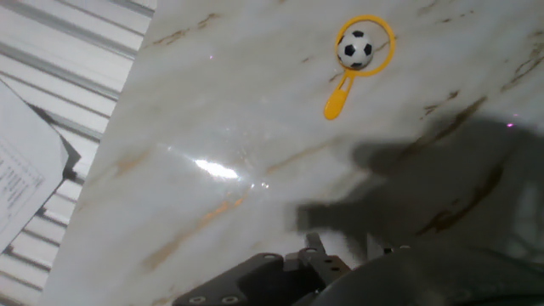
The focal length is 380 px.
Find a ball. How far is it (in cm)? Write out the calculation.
Pixel: (354, 48)
Edges: (355, 31), (355, 68)
Apparent size = 68 - 31 = 37 px
Actual size ~ 3.5 cm
Depth = focal length * actual size / apparent size = 380 * 3.5 / 37 = 35.9 cm
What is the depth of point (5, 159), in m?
0.392
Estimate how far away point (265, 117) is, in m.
0.394
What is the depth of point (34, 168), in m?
0.391
